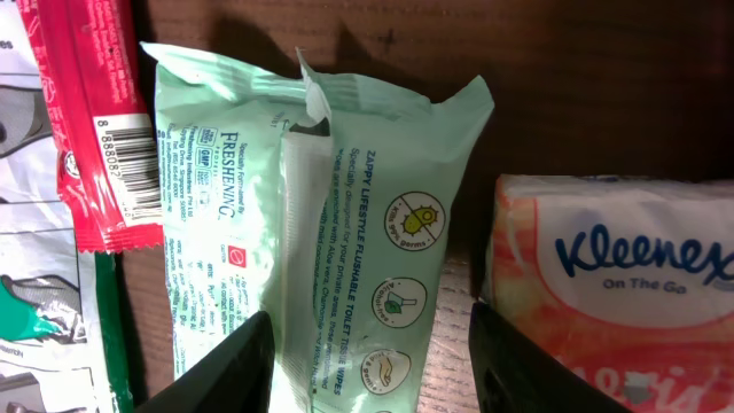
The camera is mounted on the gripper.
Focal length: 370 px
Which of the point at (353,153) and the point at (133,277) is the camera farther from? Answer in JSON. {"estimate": "point at (133,277)"}
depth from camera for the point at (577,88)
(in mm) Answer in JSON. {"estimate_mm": 89}
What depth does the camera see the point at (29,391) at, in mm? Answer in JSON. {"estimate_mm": 127}
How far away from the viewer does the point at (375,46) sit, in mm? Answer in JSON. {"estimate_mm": 96}
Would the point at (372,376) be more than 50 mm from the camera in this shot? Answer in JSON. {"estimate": true}
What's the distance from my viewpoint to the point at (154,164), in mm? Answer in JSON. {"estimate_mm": 104}
